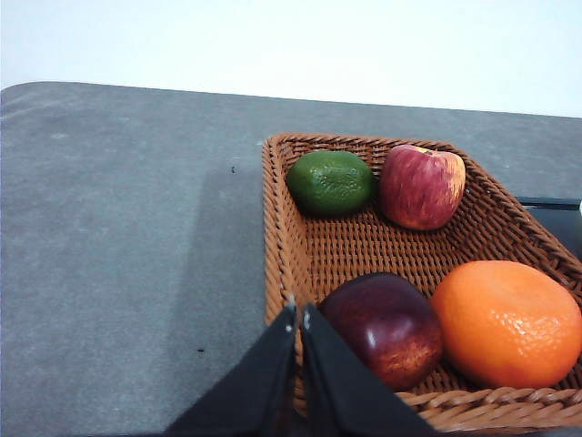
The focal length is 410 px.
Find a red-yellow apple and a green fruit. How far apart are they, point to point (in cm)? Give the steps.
Red-yellow apple: pixel (421, 179), depth: about 33.2 cm
Green fruit: pixel (330, 182), depth: about 34.6 cm
Difference across the image: about 7.2 cm
Depth difference = 34.6 - 33.2 = 1.4 cm
Distance = sqrt(difference across the image^2 + depth difference^2) = sqrt(7.2^2 + 1.4^2) = 7.3 cm
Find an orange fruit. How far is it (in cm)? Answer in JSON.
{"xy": [510, 320], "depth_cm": 20.7}
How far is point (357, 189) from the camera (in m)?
0.35
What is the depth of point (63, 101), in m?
0.58
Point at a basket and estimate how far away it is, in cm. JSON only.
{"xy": [312, 254], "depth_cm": 32.9}
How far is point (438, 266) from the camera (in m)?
0.33
